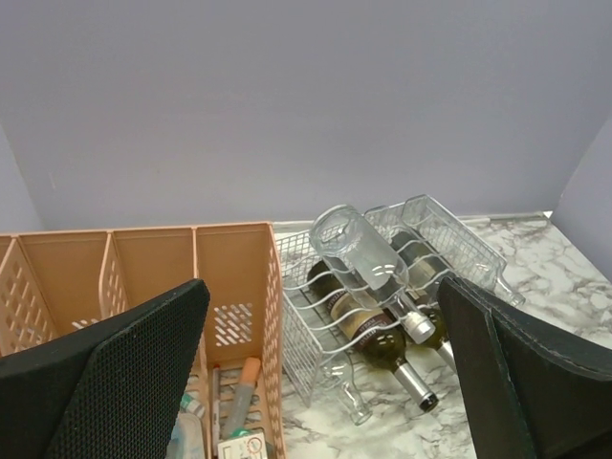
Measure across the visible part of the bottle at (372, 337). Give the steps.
True size: about 6.9 cm
Edge pixels: (358, 351), (392, 320)
Size in the image = sqrt((392 - 358)^2 + (351 - 320)^2) = 46 px
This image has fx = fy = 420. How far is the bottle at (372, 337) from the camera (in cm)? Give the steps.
Depth = focal length * true size / size in the image = 420 * 6.9 / 46 = 63.0 cm
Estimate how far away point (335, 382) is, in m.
0.626
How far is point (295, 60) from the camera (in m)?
0.691
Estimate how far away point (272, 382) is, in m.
0.521
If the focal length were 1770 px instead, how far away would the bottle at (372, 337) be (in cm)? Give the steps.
Depth = focal length * true size / size in the image = 1770 * 6.9 / 46 = 265.5 cm
